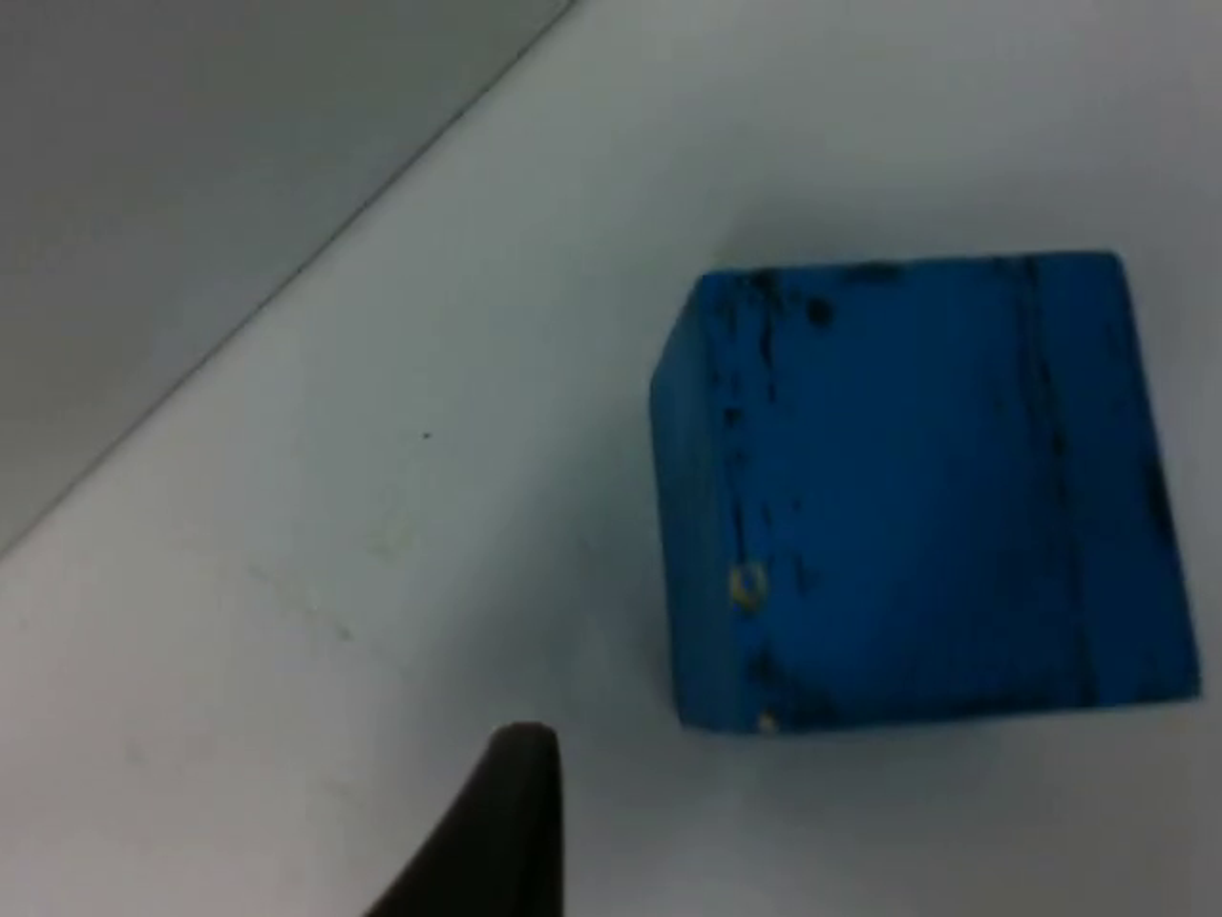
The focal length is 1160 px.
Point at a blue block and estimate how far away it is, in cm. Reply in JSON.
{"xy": [917, 488], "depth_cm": 11.5}
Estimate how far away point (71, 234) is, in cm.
12.9
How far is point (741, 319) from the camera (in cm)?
11.8
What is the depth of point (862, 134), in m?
0.18
